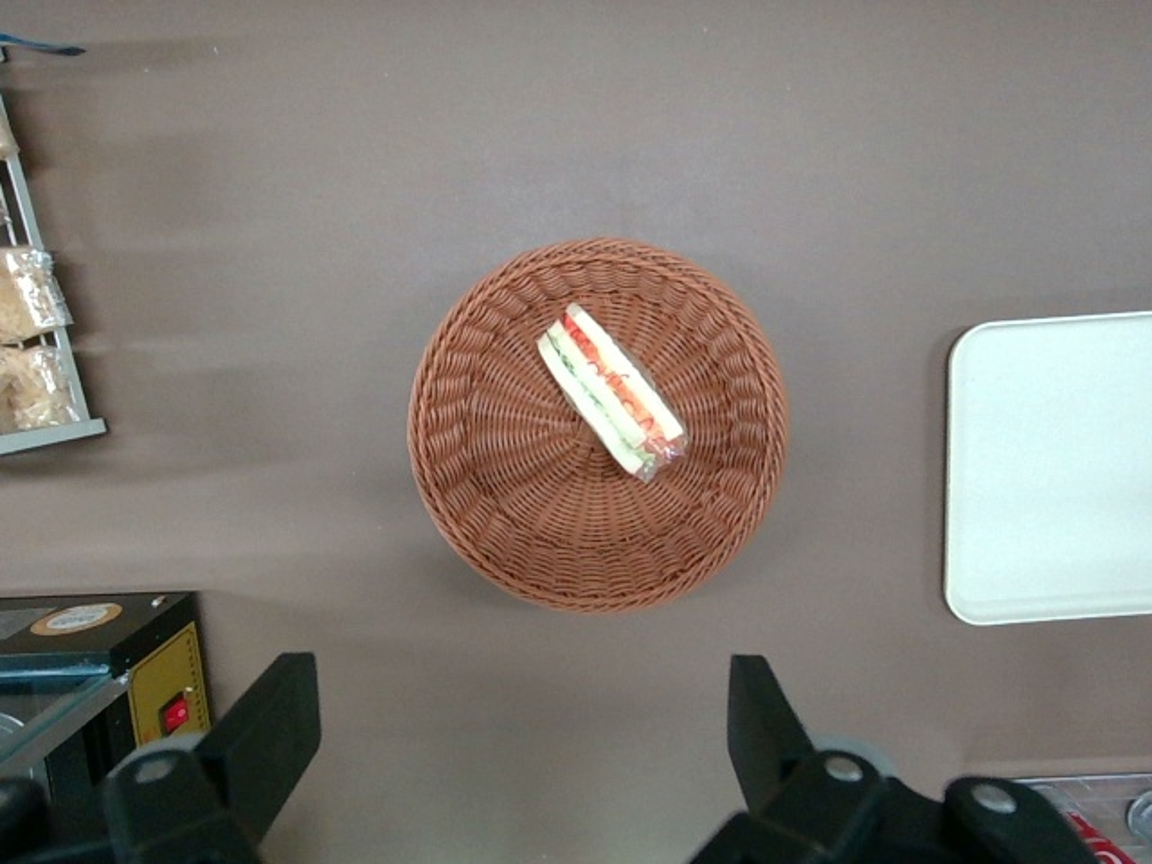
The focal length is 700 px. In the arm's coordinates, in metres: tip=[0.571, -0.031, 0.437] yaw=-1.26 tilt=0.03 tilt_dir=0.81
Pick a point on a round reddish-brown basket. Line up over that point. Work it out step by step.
Round reddish-brown basket: at (488, 495)
Spot straight below the gripper: (571, 435)
Offset right in the image ~ -0.071 m
Offset up in the image ~ -0.051 m
Image right, in the arm's axes = (cos(yaw), sin(yaw)) = (cos(-1.26), sin(-1.26)) = (0.306, -0.952)
Image up, in the arm's axes = (-sin(yaw), cos(yaw)) = (0.952, 0.306)
Move = offset right * image right + offset up * image up = -0.071 * (0.306, -0.952) + (-0.051) * (0.952, 0.306) = (-0.070, 0.052) m
New position = tip + move = (0.571, -0.031) + (-0.070, 0.052) = (0.501, 0.021) m
Length of the move = sqrt((-0.070)**2 + 0.052**2) = 0.087 m
Lined up to begin with (within 0.02 m)? 0.087 >= 0.02, so no
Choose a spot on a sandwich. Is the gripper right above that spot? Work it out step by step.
Sandwich: at (612, 389)
Spot straight below the gripper: (571, 435)
Offset right in the image ~ 0.032 m
Offset up in the image ~ 0.042 m
Image right, in the arm's axes = (cos(yaw), sin(yaw)) = (cos(-1.26), sin(-1.26)) = (0.306, -0.952)
Image up, in the arm's axes = (-sin(yaw), cos(yaw)) = (0.952, 0.306)
Move = offset right * image right + offset up * image up = 0.032 * (0.306, -0.952) + 0.042 * (0.952, 0.306) = (0.050, -0.018) m
New position = tip + move = (0.571, -0.031) + (0.050, -0.018) = (0.621, -0.049) m
Length of the move = sqrt(0.050**2 + (-0.018)**2) = 0.053 m
Lined up (within 0.02 m)? 0.053 >= 0.02, so no
